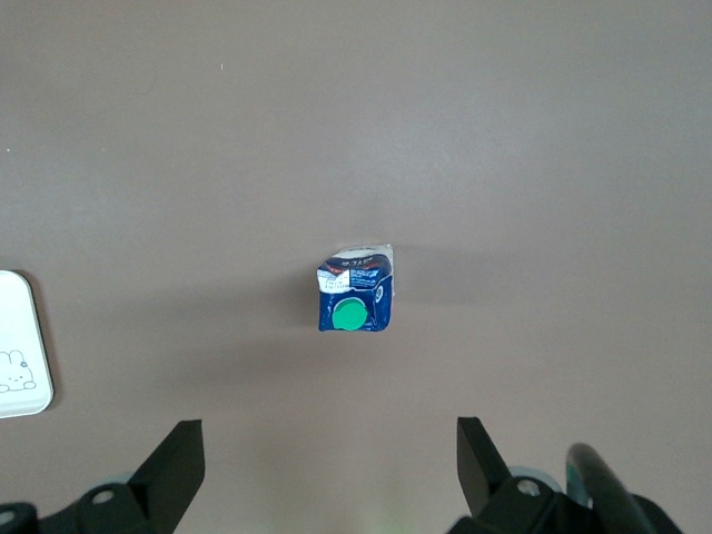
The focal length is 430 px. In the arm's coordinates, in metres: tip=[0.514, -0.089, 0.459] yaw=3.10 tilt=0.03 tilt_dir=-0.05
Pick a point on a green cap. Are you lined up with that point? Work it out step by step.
Green cap: at (349, 314)
Spot straight below the gripper: (353, 299)
Offset right in the image: about -0.003 m
Offset up in the image: about -0.015 m
Image right, in the arm's axes = (cos(yaw), sin(yaw)) = (cos(3.10), sin(3.10)) = (-0.999, 0.042)
Image up, in the arm's axes = (-sin(yaw), cos(yaw)) = (-0.042, -0.999)
Move = offset right * image right + offset up * image up = -0.003 * (-0.999, 0.042) + (-0.015) * (-0.042, -0.999) = (0.004, 0.015) m
New position = tip + move = (0.514, -0.089) + (0.004, 0.015) = (0.518, -0.074) m
Distance to move = sqrt(0.004^2 + 0.015^2) = 0.016 m
Lined up (within 0.02 m)? 0.016 < 0.02, so yes
